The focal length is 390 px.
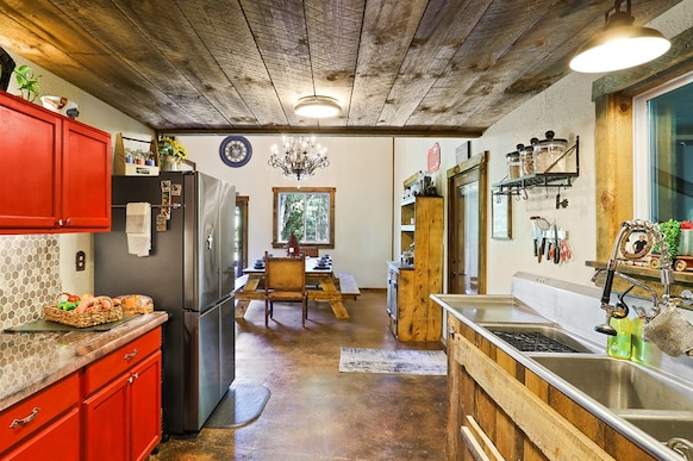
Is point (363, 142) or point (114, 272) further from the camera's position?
point (363, 142)

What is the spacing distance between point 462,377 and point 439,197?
2907mm

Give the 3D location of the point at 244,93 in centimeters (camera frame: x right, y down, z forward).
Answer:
(-64, -86, 244)

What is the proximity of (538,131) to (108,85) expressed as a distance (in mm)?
2648

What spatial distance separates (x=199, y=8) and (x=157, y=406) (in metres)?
2.10

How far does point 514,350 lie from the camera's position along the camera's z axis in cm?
150

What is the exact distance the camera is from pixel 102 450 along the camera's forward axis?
66.9 inches

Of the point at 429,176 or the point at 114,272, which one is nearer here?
the point at 114,272

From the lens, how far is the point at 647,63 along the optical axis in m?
1.65

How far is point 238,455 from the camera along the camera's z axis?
232cm

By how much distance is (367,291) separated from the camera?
8.11 m

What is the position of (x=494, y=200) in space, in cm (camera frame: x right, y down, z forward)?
(120, -24, 319)

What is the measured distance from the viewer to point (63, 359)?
1504 mm

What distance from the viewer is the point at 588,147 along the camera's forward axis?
6.74ft

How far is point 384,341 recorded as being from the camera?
4620mm

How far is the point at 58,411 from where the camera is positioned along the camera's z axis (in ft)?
4.70

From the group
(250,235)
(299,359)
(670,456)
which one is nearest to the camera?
(670,456)

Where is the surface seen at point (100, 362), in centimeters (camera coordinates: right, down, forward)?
(-108, 58, 168)

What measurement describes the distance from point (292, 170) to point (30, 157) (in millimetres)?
4664

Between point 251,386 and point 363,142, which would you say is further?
point 363,142

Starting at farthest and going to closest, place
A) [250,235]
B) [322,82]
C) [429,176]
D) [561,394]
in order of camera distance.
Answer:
1. [250,235]
2. [429,176]
3. [322,82]
4. [561,394]

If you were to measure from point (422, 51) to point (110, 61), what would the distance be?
156 cm

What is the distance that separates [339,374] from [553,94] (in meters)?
2.78
